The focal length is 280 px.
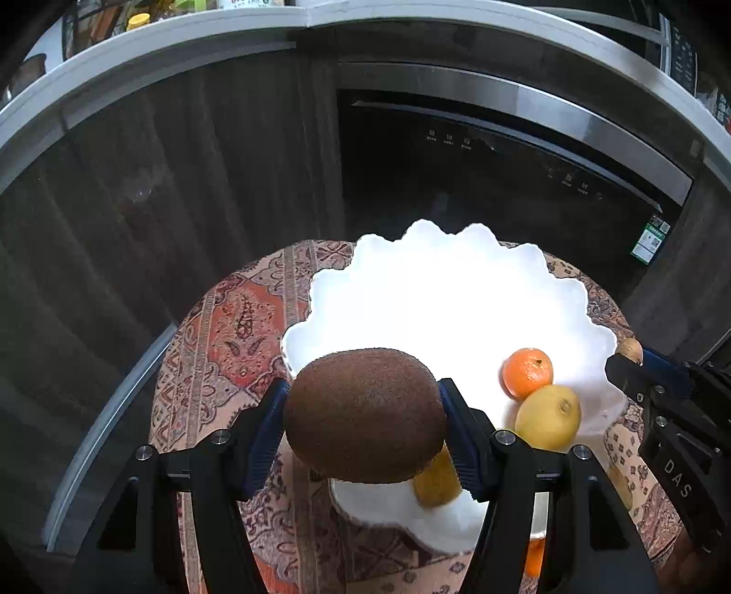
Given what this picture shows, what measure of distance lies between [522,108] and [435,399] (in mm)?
392

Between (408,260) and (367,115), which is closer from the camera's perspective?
(408,260)

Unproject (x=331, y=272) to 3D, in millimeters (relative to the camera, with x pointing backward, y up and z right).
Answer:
(-239, 32, -26)

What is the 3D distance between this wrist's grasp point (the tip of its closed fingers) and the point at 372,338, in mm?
123

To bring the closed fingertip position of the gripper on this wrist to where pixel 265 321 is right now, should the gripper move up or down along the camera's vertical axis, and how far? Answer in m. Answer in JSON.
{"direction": "up", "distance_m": 0.022}

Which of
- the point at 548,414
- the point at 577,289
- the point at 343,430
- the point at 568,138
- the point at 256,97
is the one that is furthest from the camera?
the point at 256,97

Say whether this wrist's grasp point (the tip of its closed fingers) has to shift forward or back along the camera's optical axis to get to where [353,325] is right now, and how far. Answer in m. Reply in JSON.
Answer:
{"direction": "forward", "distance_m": 0.116}

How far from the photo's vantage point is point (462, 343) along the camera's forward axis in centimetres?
25.9

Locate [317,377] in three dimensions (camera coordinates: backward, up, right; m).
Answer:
(-0.094, -0.023, -0.015)

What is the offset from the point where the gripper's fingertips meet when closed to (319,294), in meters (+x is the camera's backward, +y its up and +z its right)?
(-0.099, 0.048, -0.035)

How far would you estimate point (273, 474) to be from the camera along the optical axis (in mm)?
193

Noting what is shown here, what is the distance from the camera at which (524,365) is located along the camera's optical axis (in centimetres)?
20.3

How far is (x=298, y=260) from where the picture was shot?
34.6cm

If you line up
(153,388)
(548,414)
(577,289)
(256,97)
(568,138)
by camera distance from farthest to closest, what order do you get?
(153,388) → (256,97) → (568,138) → (577,289) → (548,414)

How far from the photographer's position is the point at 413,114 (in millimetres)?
350

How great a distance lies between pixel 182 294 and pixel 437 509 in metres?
0.41

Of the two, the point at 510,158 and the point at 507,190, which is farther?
the point at 507,190

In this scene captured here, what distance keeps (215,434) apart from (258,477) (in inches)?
0.72

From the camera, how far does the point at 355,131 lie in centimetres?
42.1

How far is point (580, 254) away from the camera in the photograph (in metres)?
0.36

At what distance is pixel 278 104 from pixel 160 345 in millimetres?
414

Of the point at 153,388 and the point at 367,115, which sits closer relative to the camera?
the point at 153,388

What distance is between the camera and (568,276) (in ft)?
1.03

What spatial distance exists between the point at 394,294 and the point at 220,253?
0.29 m

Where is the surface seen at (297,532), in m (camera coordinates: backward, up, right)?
(-0.163, -0.171, -0.050)

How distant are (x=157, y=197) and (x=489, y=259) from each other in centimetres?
39.1

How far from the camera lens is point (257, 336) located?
0.912 ft
